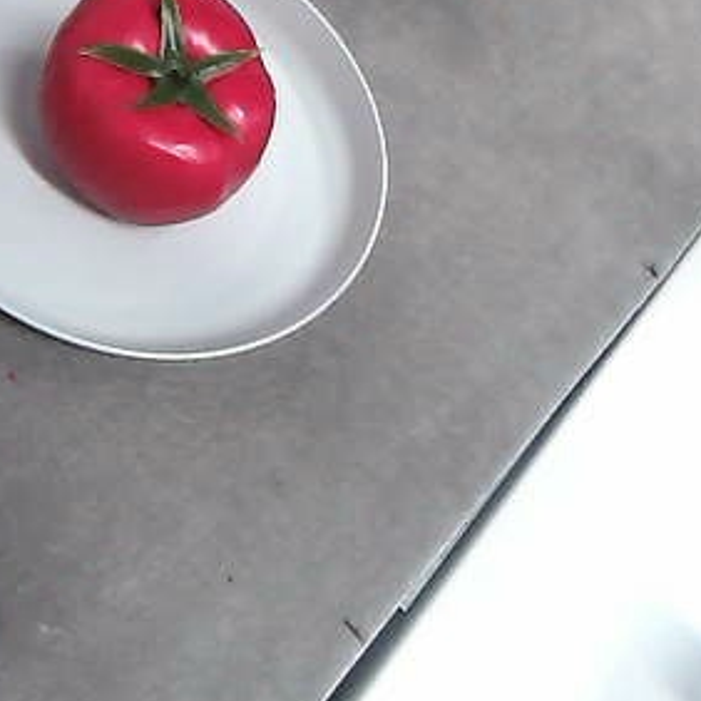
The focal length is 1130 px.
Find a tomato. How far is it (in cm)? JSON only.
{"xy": [157, 98], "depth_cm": 35.5}
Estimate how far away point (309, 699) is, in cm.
36.6
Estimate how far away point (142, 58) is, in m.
0.354
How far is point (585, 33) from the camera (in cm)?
55.2
